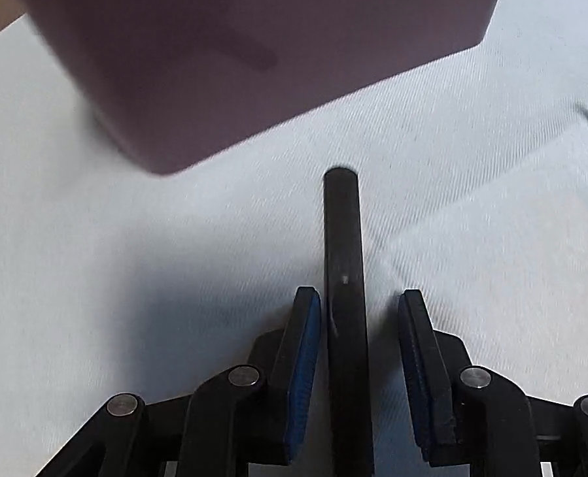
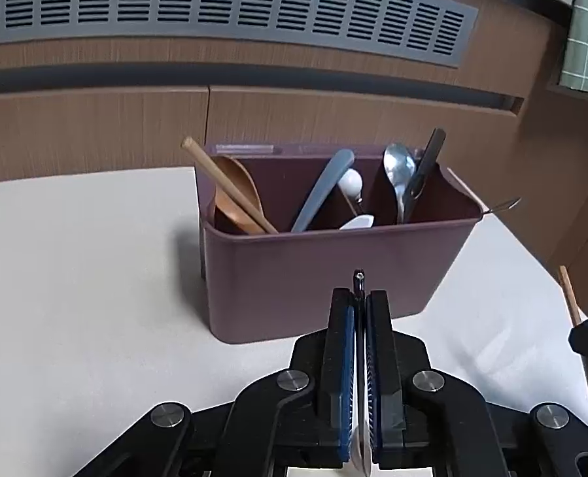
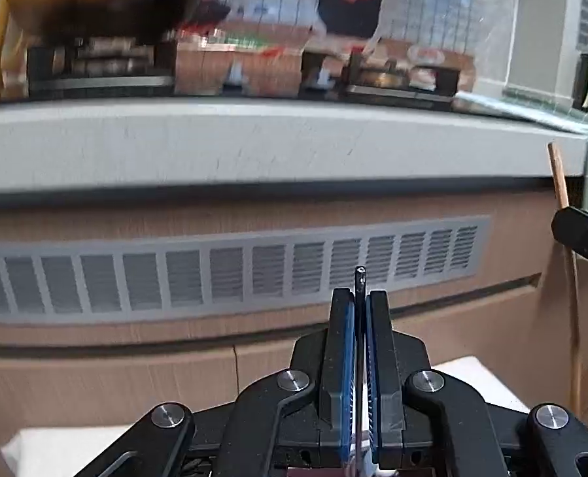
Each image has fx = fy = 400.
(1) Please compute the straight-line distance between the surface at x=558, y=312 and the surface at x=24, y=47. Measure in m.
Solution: Straight line: 0.906 meters.
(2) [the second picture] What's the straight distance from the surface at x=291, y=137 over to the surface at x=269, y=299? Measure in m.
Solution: About 0.239 meters.
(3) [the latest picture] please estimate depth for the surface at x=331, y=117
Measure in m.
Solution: Somewhere near 0.295 meters.
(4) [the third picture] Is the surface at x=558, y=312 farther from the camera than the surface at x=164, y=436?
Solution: Yes
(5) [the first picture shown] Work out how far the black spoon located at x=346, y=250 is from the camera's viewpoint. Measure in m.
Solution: Close to 0.129 meters.
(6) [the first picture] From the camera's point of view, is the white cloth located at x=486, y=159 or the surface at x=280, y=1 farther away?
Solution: It would be the white cloth located at x=486, y=159.
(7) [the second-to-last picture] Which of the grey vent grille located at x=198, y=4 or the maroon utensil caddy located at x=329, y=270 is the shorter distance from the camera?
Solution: Looks like the maroon utensil caddy.
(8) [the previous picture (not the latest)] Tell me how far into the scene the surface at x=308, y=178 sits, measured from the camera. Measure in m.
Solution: Maybe 0.282 meters.
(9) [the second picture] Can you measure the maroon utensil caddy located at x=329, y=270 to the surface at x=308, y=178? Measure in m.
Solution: They're about 0.074 meters apart.
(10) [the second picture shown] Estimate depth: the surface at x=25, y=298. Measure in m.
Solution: 0.260 meters.
